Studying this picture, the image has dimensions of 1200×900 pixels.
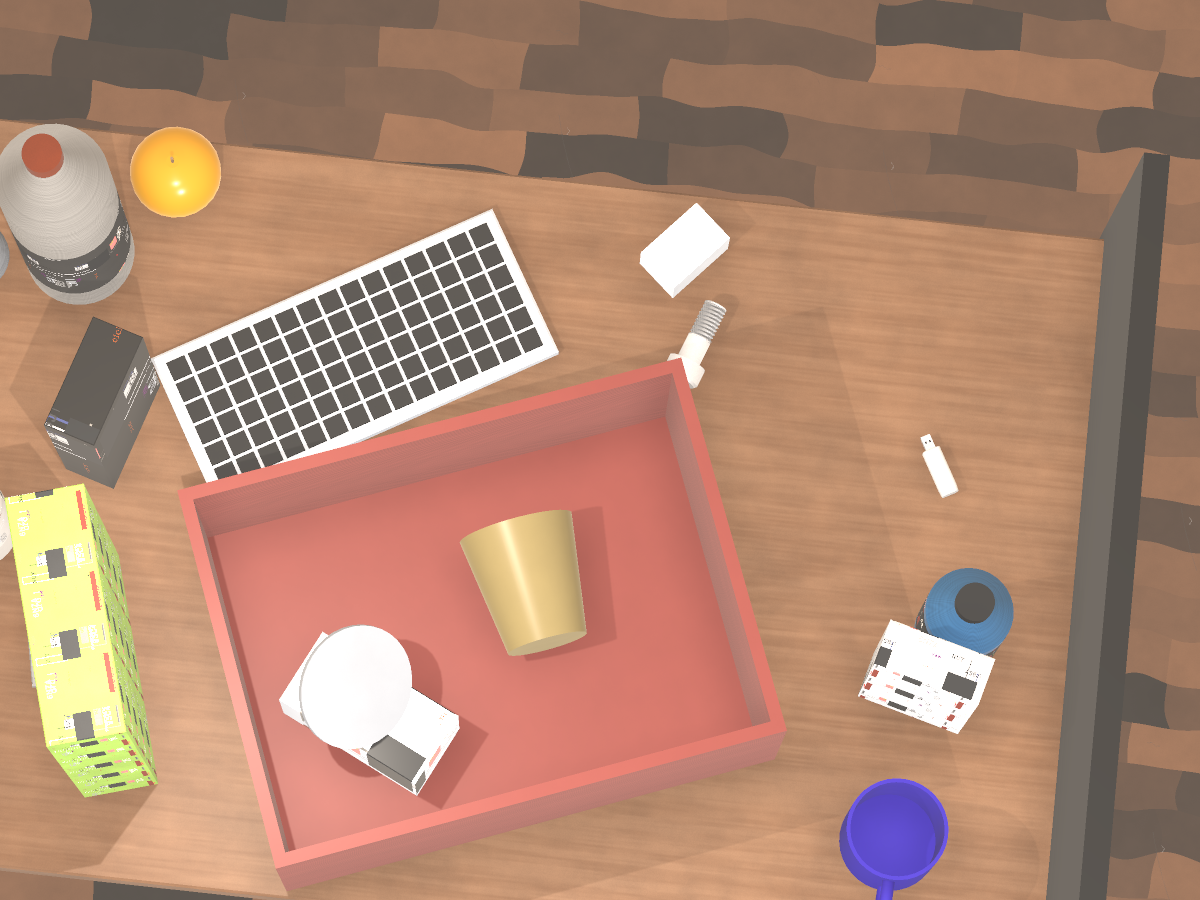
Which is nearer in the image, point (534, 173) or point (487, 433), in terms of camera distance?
point (487, 433)

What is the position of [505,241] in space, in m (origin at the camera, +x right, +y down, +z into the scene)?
(-0.076, -0.169, 3.730)

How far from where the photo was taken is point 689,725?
3667 millimetres

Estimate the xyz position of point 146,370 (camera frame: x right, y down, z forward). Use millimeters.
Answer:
(-356, -62, 3620)

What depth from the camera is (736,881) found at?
11.965 feet

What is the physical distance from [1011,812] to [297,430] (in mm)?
646

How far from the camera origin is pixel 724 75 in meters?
4.555

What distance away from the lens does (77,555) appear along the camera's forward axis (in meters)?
3.376

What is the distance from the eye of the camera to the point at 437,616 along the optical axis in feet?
12.075

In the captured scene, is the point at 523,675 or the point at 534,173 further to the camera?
the point at 534,173

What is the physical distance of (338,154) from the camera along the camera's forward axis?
4.533 m

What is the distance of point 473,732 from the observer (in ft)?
12.018

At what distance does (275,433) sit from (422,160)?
88.4 centimetres

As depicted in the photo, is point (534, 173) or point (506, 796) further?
point (534, 173)

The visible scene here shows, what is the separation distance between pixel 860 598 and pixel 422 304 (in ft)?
1.392

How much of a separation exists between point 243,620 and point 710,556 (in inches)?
14.82

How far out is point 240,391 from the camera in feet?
12.135
